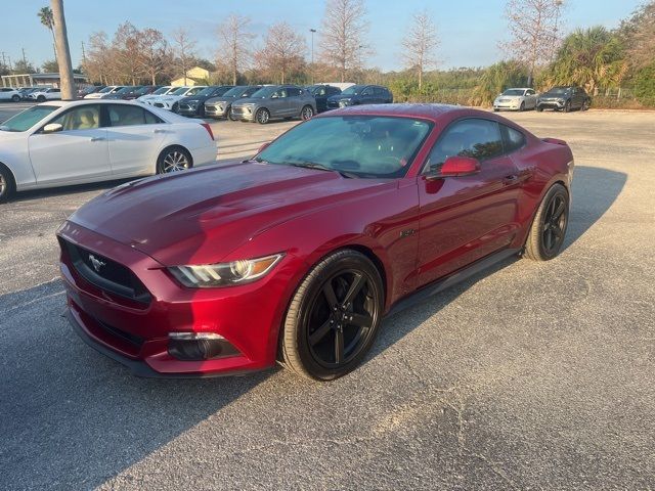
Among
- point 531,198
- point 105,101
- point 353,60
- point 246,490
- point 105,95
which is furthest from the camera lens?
point 353,60

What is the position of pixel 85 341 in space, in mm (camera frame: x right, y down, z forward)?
(-1361, 538, 2904)

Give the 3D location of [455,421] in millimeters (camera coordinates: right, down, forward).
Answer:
(667, 917, 2684)

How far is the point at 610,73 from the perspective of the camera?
3681 cm

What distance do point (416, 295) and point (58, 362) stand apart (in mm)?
2333

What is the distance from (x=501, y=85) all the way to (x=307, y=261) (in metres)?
41.6

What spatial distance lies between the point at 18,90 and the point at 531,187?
63.1 meters

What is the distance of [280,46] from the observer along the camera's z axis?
4894cm

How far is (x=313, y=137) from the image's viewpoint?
4.21 m

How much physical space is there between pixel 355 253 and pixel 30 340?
2.30 m

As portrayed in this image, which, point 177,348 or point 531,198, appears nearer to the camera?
point 177,348

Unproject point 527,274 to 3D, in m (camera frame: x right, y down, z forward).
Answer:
(1.83, 0.27, 4.73)

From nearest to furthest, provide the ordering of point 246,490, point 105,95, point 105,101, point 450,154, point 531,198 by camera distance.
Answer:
point 246,490
point 450,154
point 531,198
point 105,101
point 105,95

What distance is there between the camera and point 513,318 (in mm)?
3861

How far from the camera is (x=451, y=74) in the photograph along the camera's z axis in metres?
56.5

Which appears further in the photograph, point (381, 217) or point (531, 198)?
point (531, 198)

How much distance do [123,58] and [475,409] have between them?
214 ft

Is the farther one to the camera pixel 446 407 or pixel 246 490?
pixel 446 407

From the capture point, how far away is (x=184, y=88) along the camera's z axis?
32.3m

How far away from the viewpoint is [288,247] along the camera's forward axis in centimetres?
264

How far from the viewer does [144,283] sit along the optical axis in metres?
2.51

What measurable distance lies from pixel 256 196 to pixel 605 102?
38.9 metres

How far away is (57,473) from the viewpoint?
2.31 meters
